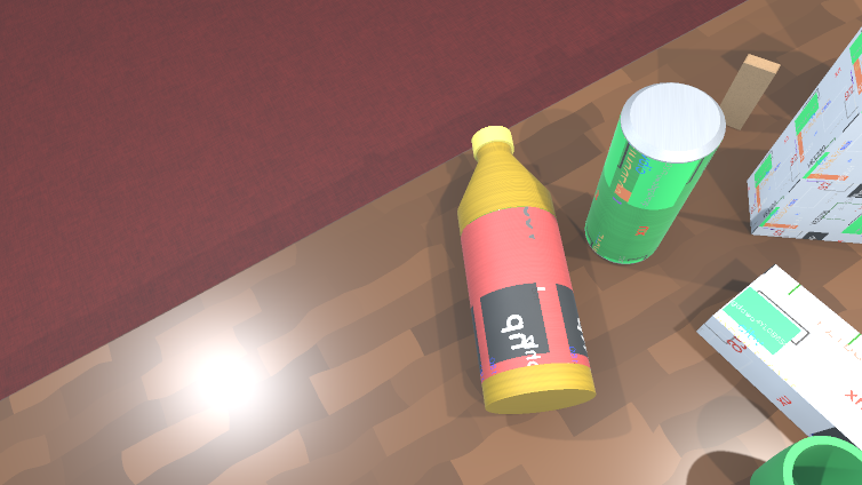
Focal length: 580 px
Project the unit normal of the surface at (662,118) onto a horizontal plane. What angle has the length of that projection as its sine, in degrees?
0 degrees.

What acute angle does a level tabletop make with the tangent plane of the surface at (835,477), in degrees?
83 degrees.

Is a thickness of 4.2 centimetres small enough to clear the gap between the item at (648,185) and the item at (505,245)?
No.

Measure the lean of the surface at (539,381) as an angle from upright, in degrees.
86 degrees.

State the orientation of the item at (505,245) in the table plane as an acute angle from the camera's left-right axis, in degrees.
84 degrees.

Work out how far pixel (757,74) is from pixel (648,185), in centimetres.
16.2 centimetres.

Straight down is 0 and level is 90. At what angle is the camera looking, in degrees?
27 degrees.

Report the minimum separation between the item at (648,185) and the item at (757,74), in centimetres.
10.1 centimetres.

